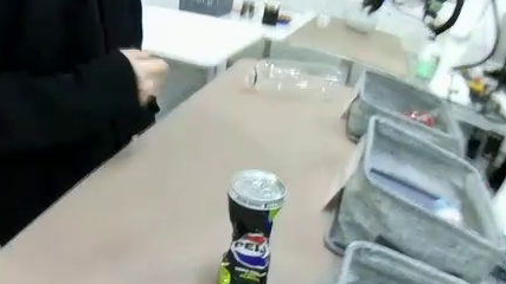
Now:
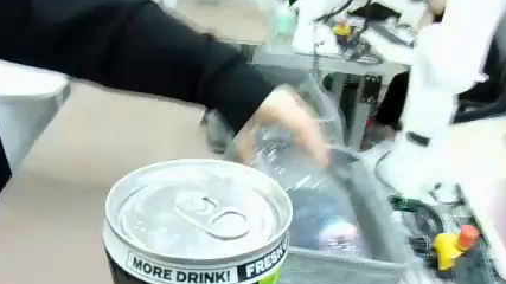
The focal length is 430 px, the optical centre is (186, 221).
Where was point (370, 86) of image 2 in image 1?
[491, 143]
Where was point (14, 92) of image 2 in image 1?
[175, 54]
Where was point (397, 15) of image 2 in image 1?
out of view
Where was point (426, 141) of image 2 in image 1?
out of view
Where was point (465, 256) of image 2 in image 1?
out of view
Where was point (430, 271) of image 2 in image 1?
out of view
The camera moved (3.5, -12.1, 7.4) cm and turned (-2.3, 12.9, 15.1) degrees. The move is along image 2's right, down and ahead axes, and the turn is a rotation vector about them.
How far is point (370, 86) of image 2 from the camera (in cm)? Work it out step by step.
Same point in image 1: (491, 143)
Lens distortion: too large to triangulate
Depth ≈ 186.7 cm
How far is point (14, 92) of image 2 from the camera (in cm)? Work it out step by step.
Same point in image 1: (175, 54)
Lens distortion: too large to triangulate
Depth ≈ 99.0 cm
